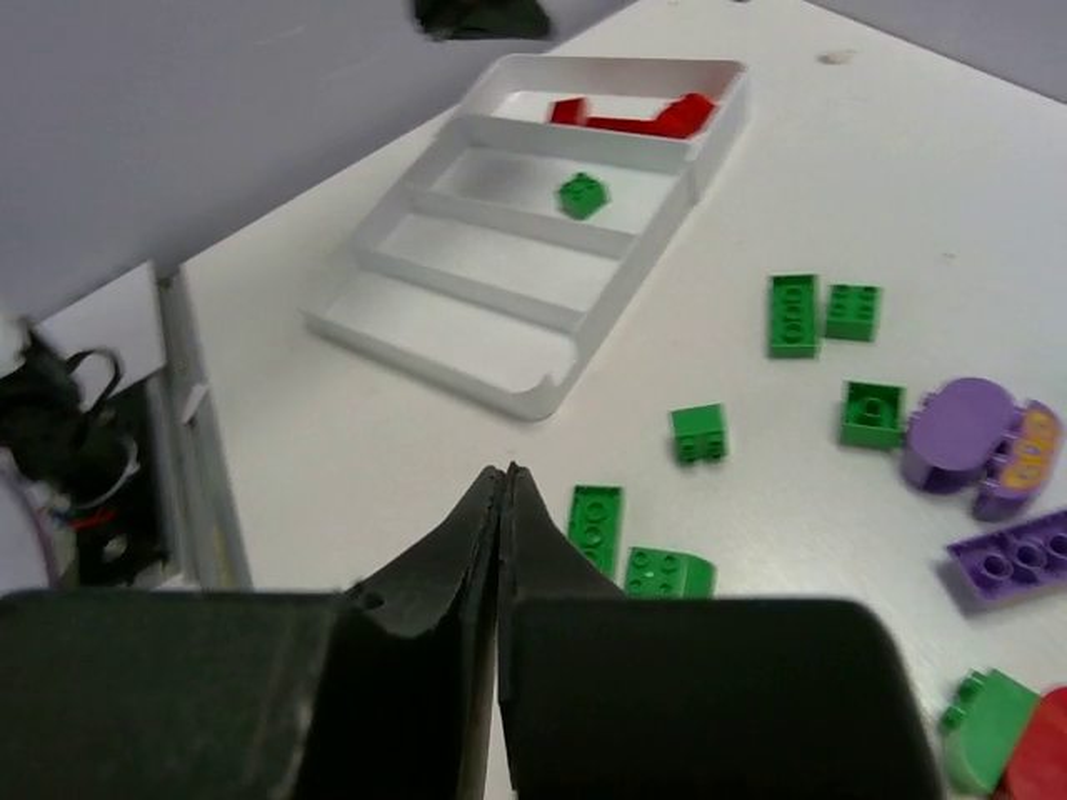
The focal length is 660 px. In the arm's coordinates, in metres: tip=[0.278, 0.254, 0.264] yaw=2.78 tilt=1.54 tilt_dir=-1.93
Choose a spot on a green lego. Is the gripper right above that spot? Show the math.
Green lego: at (984, 724)
Spot straight below the gripper: (647, 720)
Gap right in the image: about 0.146 m
Gap up in the image: about -0.016 m
Image right, in the arm's axes = (cos(yaw), sin(yaw)) = (cos(2.78), sin(2.78)) = (-0.935, 0.354)
Image up, in the arm's axes = (-sin(yaw), cos(yaw)) = (-0.354, -0.935)
Move = gap right * image right + gap up * image up = 0.146 * (-0.935, 0.354) + (-0.016) * (-0.354, -0.935) = (-0.131, 0.067) m
Goal = tip + move = (0.278, 0.254) + (-0.131, 0.067) = (0.147, 0.321) m
Distance to move = sqrt((-0.131)^2 + 0.067^2) = 0.147 m
Lined up (within 0.02 m)? 0.147 >= 0.02, so no
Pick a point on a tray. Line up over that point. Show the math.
Tray: at (464, 282)
Spot straight below the gripper: (647, 720)
Gap right in the image: about -0.112 m
Gap up in the image: about 0.331 m
Image right, in the arm's axes = (cos(yaw), sin(yaw)) = (cos(2.78), sin(2.78)) = (-0.935, 0.354)
Image up, in the arm's axes = (-sin(yaw), cos(yaw)) = (-0.354, -0.935)
Move = gap right * image right + gap up * image up = -0.112 * (-0.935, 0.354) + 0.331 * (-0.354, -0.935) = (-0.012, -0.349) m
Goal = tip + move = (0.278, 0.254) + (-0.012, -0.349) = (0.266, -0.095) m
Distance to move = sqrt((-0.012)^2 + (-0.349)^2) = 0.349 m
Lined up to begin with (within 0.02 m)? 0.349 >= 0.02, so no
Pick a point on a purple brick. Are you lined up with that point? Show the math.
Purple brick: at (1009, 562)
Spot straight below the gripper: (647, 720)
Gap right in the image: about 0.185 m
Gap up in the image: about 0.055 m
Image right, in the arm's axes = (cos(yaw), sin(yaw)) = (cos(2.78), sin(2.78)) = (-0.935, 0.354)
Image up, in the arm's axes = (-sin(yaw), cos(yaw)) = (-0.354, -0.935)
Move = gap right * image right + gap up * image up = 0.185 * (-0.935, 0.354) + 0.055 * (-0.354, -0.935) = (-0.192, 0.014) m
Goal = tip + move = (0.278, 0.254) + (-0.192, 0.014) = (0.086, 0.268) m
Distance to move = sqrt((-0.192)^2 + 0.014^2) = 0.193 m
Lined up (within 0.02 m)? 0.193 >= 0.02, so no
